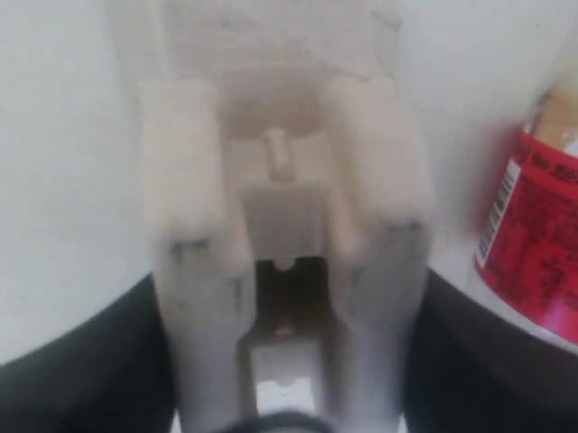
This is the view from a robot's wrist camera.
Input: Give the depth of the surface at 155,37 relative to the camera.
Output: Roughly 10.7 cm from the viewpoint.
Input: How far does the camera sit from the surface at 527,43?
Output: Roughly 13.5 cm.
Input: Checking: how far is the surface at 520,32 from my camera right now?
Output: Approximately 13.3 cm.
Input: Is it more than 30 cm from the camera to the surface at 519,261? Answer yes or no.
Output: no
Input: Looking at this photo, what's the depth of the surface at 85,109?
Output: 11.1 cm, roughly.
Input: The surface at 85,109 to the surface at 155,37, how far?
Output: My estimate is 2.5 cm.
